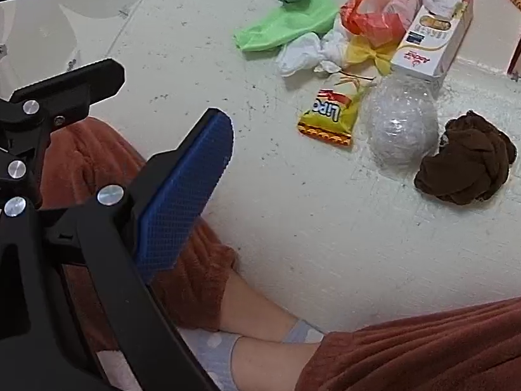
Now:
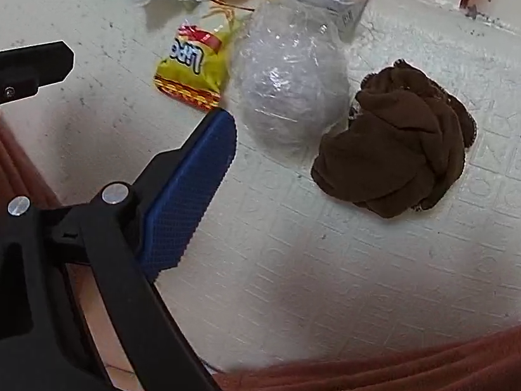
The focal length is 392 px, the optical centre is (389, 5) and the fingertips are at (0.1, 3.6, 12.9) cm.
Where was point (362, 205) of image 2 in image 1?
[445, 198]
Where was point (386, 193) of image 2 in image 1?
[461, 189]
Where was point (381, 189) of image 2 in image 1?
[458, 186]
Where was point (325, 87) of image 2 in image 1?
[426, 128]
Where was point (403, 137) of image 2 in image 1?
[472, 155]
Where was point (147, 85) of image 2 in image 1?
[290, 129]
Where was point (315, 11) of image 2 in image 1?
[418, 82]
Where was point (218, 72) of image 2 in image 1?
[349, 120]
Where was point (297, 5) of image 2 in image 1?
[407, 78]
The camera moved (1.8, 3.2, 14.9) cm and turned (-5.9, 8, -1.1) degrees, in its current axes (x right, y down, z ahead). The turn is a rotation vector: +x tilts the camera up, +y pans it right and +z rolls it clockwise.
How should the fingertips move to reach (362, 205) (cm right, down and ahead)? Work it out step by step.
Match in image 1: (445, 198)
Lens distortion: too large to triangulate
Estimated depth ≈ 19.6 cm
Right of the camera ≈ -1.5 cm
Down from the camera ≈ 11.1 cm
Offset = (right, down, depth) − fingertips = (-1.5, 11.1, 19.6) − (0.1, 3.6, 12.9) = (-1.6, 7.5, 6.7) cm
Would the fingertips close on that exact spot? no
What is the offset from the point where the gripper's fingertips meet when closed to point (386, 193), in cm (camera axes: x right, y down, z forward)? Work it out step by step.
Match in image 1: (461, 189)
Lens distortion: too large to triangulate
Estimated depth ≈ 18.2 cm
Right of the camera ≈ -0.1 cm
Down from the camera ≈ 9.5 cm
Offset = (right, down, depth) − fingertips = (-0.1, 9.5, 18.2) − (0.1, 3.6, 12.9) = (-0.2, 5.9, 5.3) cm
Would the fingertips close on that exact spot? no
